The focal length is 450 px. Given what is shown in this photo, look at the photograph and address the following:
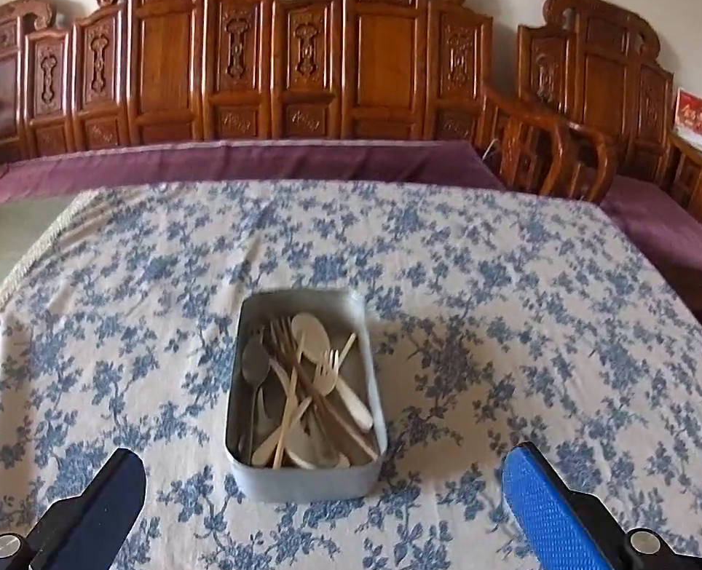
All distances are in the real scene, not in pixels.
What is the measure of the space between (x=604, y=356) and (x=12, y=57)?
1.93m

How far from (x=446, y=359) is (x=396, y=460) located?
0.462 ft

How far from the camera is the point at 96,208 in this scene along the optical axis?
27.55 inches

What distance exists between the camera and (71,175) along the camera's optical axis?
3.681 ft

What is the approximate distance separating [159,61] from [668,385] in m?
1.54

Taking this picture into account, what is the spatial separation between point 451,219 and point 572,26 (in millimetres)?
1142

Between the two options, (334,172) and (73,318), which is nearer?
(73,318)

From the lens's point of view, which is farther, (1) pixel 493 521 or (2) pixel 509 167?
(2) pixel 509 167

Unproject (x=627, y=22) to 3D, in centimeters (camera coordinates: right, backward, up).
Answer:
(102.2, -120.8, 98.7)

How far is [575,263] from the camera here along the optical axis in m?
0.66

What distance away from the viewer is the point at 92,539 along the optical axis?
0.07 metres

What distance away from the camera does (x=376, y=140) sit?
4.512ft

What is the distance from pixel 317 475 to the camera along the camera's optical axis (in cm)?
29.6

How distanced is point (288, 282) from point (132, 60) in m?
1.19

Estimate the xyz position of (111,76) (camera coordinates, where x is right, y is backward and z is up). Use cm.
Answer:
(-78.5, -123.5, 72.4)

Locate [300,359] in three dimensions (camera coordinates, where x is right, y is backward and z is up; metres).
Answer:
(-0.049, -0.430, -0.072)

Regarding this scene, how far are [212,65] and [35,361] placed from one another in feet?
3.80

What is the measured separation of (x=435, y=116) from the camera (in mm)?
1367

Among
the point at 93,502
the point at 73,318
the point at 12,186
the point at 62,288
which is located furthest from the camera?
the point at 12,186

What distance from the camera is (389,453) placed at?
369 mm

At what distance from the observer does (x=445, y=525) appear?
31.3 cm

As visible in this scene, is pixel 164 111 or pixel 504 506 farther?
pixel 164 111

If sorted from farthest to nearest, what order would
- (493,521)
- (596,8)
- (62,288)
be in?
(596,8)
(62,288)
(493,521)
